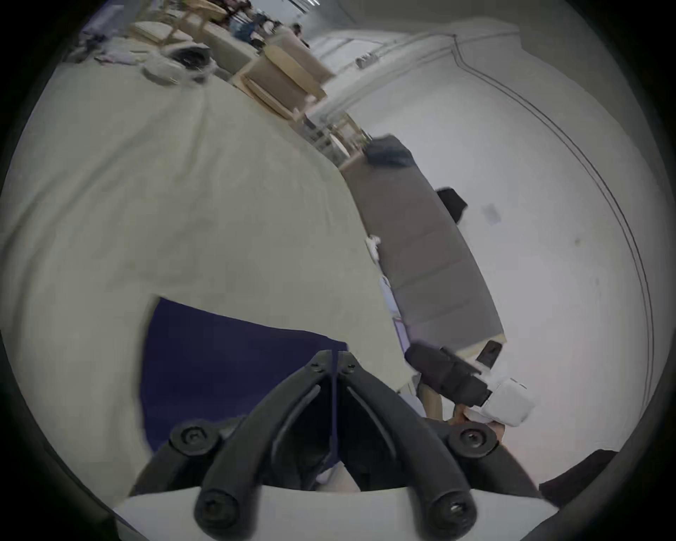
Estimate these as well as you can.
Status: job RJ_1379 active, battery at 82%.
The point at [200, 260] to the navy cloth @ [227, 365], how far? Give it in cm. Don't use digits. Fourteen centimetres.
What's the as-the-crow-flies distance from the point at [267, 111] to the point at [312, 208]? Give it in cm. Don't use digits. Fifty-eight centimetres.
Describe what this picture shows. A tilted fisheye view from above a black gripper shows a dark blue cloth on a large pale cloth-covered surface, with chairs, a grey padded panel, another device and a white wall beyond.
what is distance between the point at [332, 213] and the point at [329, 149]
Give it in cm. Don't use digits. One hundred fifty-one centimetres.
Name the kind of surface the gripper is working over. It is working over a broad surface covered with a pale, slightly wrinkled cloth.
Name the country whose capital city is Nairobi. Kenya
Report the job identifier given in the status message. The job identifier is RJ_1379.
